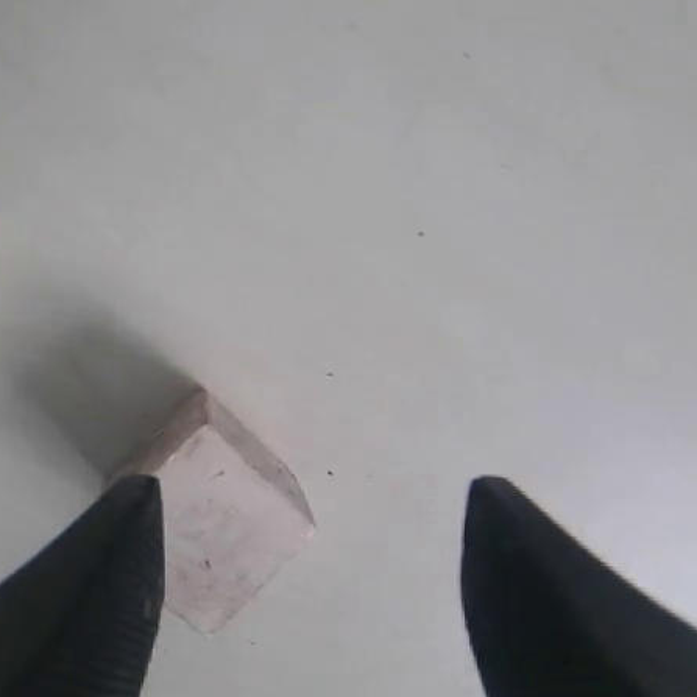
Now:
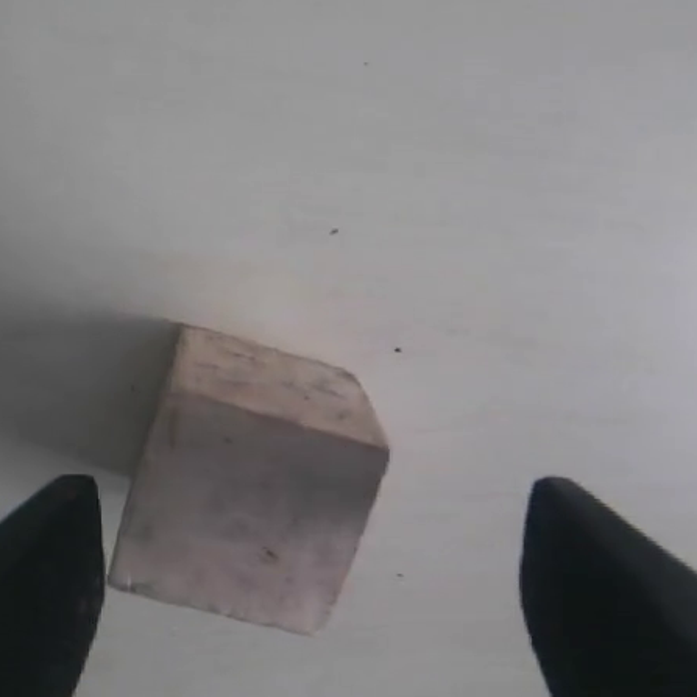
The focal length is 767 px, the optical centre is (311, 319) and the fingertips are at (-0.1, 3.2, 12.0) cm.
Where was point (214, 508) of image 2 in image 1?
[189, 515]
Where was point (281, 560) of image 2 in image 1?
[211, 571]
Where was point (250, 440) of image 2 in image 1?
[235, 479]
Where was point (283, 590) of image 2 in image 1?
[201, 593]
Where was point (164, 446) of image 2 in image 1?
[182, 457]
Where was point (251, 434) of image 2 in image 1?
[238, 476]
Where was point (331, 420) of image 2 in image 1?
[284, 491]
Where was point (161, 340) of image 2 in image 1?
[180, 392]
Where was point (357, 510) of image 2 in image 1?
[276, 558]
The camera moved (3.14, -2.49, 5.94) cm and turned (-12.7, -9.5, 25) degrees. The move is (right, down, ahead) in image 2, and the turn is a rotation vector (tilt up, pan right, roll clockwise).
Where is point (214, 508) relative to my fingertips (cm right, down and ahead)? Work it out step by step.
Match in image 1: (189, 515)
Lens distortion: small
With the camera's turn undone = (189, 515) rotated by (12.7, 9.5, -25) degrees = (370, 350)
Disparity in y = 350 - 508 = -158 px
Pixels from centre = 350 - 319 = 31 px
Depth = (focal length · move down - pixels from centre · move ahead) / disparity = (767 · (-2.49) - 31 · 5.94) / (-158) = (-1909.83 - 184.14) / (-158) = -2093.97 / (-158) = 13.3 cm
Right of the camera = (x - centre x) · depth / focal length = (214 - 311) · 13.3 / 767 = -1.7 cm
Down from the camera = (y - centre y) · depth / focal length = (508 - 319) · 13.3 / 767 = 3.3 cm
From the fingertips = (right, down, depth) - fingertips = (-1.7, 3.3, 13.3) - (-0.1, 3.2, 12.0) = (-1.6, 0.1, 1.3) cm
Between the fingers? maybe
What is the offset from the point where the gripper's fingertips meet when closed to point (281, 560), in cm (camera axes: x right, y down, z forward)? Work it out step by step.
Match in image 1: (211, 571)
Lens distortion: small
With the camera's turn undone = (211, 571) rotated by (12.7, 9.5, -25) degrees = (412, 388)
Disparity in y = 388 - 560 = -172 px
Pixels from centre = 388 - 319 = 69 px
Depth = (focal length · move down - pixels from centre · move ahead) / disparity = (767 · (-2.49) - 69 · 5.94) / (-172) = (-1909.83 - 409.86) / (-172) = -2319.69 / (-172) = 13.5 cm
Right of the camera = (x - centre x) · depth / focal length = (281 - 311) · 13.5 / 767 = -0.5 cm
Down from the camera = (y - centre y) · depth / focal length = (560 - 319) · 13.5 / 767 = 4.2 cm
From the fingertips = (right, down, depth) - fingertips = (-0.5, 4.2, 13.5) - (-0.1, 3.2, 12.0) = (-0.4, 1.0, 1.5) cm
Between the fingers? maybe
